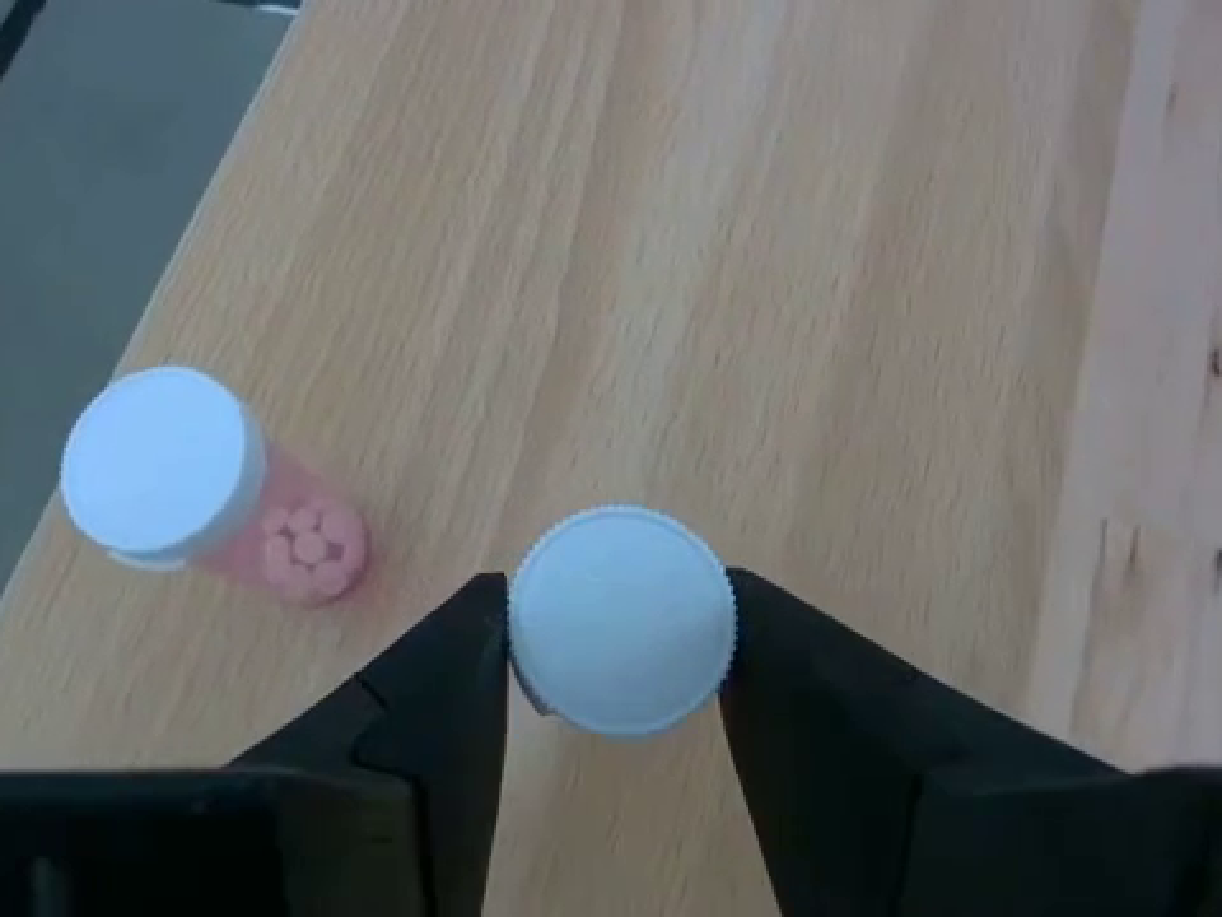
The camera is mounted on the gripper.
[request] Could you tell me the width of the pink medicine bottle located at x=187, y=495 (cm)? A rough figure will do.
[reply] About 2 cm.
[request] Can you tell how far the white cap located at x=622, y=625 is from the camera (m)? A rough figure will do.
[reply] About 0.09 m.
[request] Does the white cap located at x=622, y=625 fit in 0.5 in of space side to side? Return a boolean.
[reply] False
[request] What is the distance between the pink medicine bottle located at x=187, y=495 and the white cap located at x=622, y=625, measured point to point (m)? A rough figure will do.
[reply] About 0.06 m.
